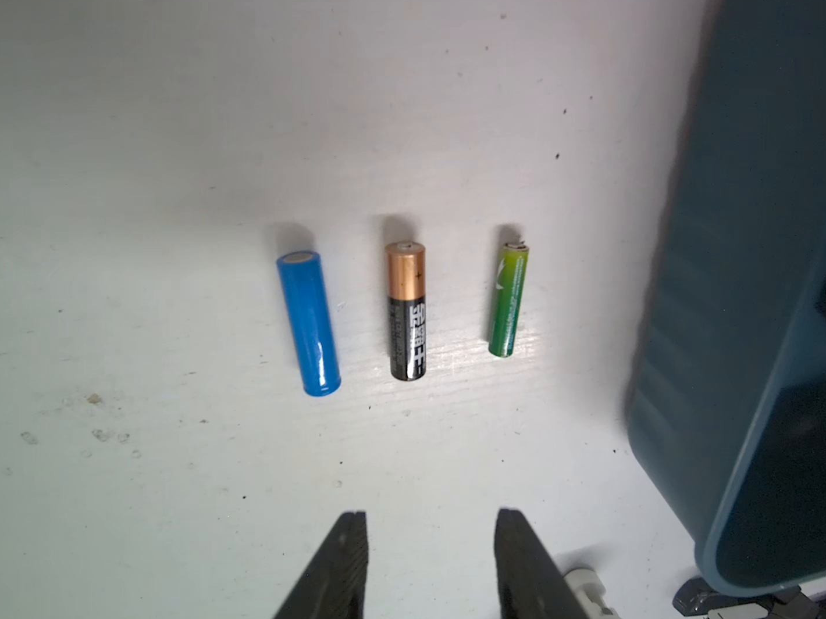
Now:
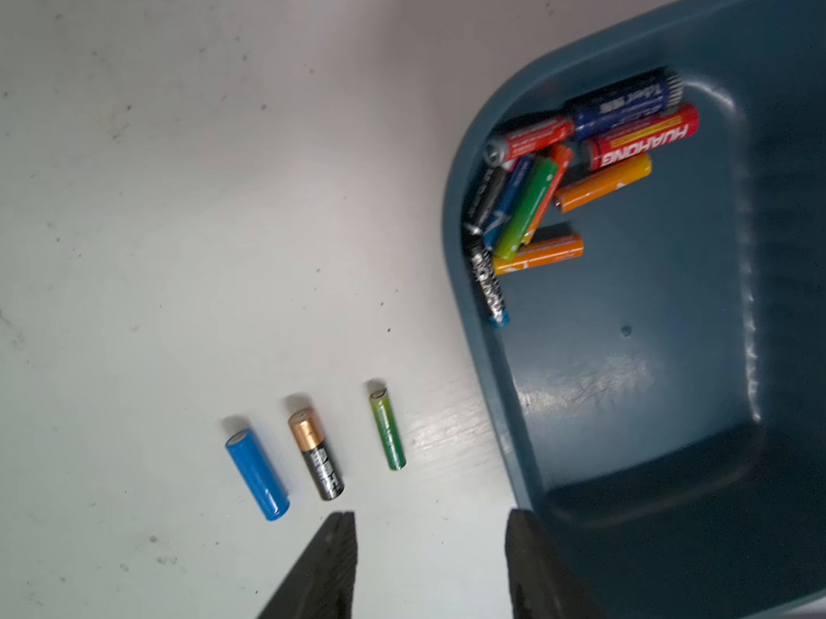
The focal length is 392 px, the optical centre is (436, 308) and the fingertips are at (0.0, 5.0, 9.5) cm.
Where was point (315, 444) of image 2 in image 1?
[414, 295]
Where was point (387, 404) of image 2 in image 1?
[523, 263]
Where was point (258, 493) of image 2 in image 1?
[306, 350]
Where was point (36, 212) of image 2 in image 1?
out of view
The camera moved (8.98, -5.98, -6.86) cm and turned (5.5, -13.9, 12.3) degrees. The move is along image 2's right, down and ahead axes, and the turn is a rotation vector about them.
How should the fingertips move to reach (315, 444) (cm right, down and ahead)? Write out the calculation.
Match in image 1: (414, 295)
Lens distortion: small
With the camera's turn undone = (414, 295) rotated by (-5.5, 13.9, -12.3) degrees = (511, 327)
Shift in x = 511 - 315 = 196 px
Pixels from centre = 511 - 436 = 75 px
Depth = (focal length * move right - pixels from centre * move ahead) / shift = (392 * 8.98 - 75 * (-6.86)) / 196 = (3520.16 - (-514.5)) / 196 = 4034.66 / 196 = 20.6 cm
Right of the camera ~ -6.4 cm
Down from the camera ~ 6.7 cm
From the fingertips = (right, down, depth) - fingertips = (-6.4, 6.7, 20.6) - (0.0, 5.0, 9.5) = (-6.4, 1.7, 11.1) cm
Is that point where the fingertips would close? no
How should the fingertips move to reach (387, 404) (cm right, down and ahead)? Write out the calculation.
Match in image 1: (523, 263)
Lens distortion: small
With the camera's turn undone = (523, 263) rotated by (-5.5, 13.9, -12.3) degrees = (620, 269)
Shift in x = 620 - 387 = 233 px
Pixels from centre = 620 - 436 = 184 px
Depth = (focal length * move right - pixels from centre * move ahead) / shift = (392 * 8.98 - 184 * (-6.86)) / 233 = (3520.16 - (-1262.24)) / 233 = 4782.4 / 233 = 20.5 cm
Right of the camera ~ -2.6 cm
Down from the camera ~ 4.7 cm
From the fingertips = (right, down, depth) - fingertips = (-2.6, 4.7, 20.5) - (0.0, 5.0, 9.5) = (-2.6, -0.3, 11.0) cm
Is that point where the fingertips would close? no
